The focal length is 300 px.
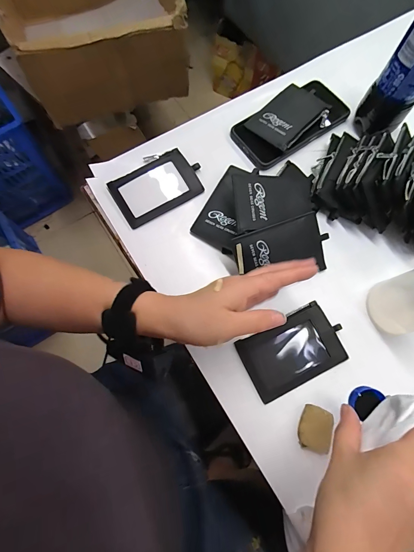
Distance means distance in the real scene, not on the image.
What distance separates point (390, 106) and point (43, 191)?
1131 mm

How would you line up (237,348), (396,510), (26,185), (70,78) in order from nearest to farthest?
(396,510)
(237,348)
(70,78)
(26,185)

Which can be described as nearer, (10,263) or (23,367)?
(23,367)

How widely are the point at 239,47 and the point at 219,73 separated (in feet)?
0.487

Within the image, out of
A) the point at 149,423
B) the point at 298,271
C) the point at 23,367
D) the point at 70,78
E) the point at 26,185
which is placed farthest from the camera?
the point at 26,185

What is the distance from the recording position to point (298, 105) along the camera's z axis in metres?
0.435

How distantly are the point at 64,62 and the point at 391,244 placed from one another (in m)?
0.743

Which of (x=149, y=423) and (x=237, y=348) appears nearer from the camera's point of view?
(x=237, y=348)

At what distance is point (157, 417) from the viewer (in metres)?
0.448

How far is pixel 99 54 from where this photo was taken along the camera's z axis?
2.121 ft

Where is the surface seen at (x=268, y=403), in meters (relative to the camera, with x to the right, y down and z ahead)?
(0.067, 0.138, 0.325)

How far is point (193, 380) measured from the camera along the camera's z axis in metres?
0.468

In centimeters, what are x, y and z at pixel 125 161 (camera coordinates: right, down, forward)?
(-11.3, -15.8, 41.4)

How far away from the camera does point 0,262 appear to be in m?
0.292

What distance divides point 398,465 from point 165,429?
32.9cm

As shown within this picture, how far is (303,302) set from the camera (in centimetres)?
35.3

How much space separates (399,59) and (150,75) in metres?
0.568

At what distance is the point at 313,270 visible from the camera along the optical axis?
27.6 cm

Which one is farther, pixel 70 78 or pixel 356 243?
pixel 70 78

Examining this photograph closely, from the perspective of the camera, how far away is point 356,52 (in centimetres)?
51.0

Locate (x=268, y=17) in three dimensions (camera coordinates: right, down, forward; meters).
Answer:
(0.226, -0.944, 1.092)

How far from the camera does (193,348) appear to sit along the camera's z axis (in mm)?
341

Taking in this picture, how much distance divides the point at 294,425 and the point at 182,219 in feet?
0.891
